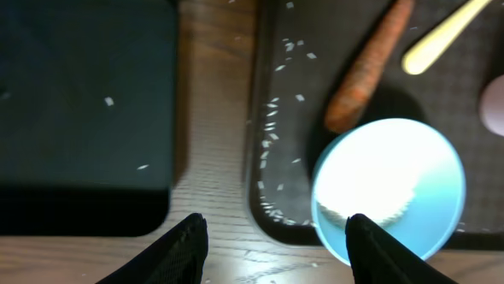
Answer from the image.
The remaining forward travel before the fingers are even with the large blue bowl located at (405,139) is 12.9 centimeters.
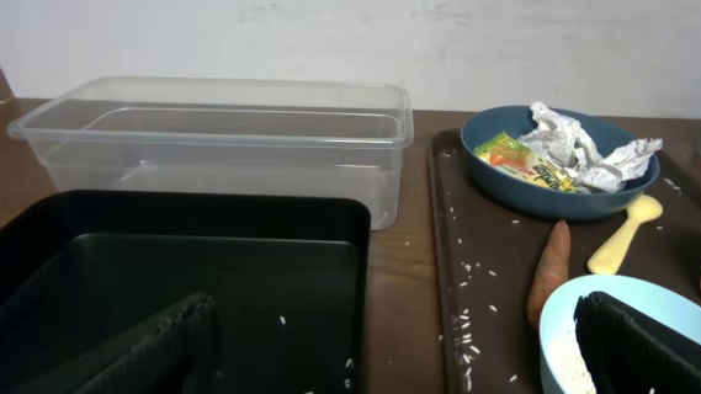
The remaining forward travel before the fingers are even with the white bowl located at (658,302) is 12.2 centimeters.
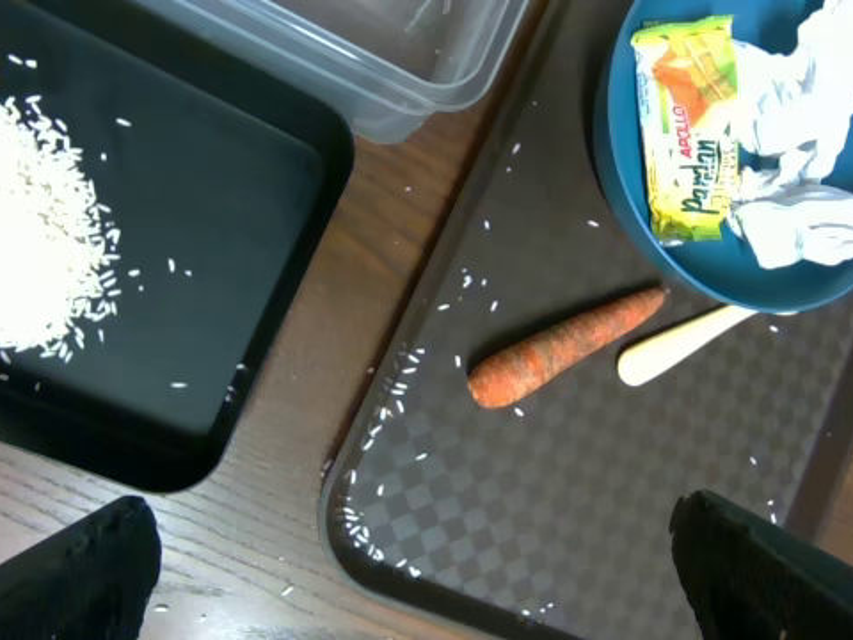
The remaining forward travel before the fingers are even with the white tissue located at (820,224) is 24.1 centimeters.
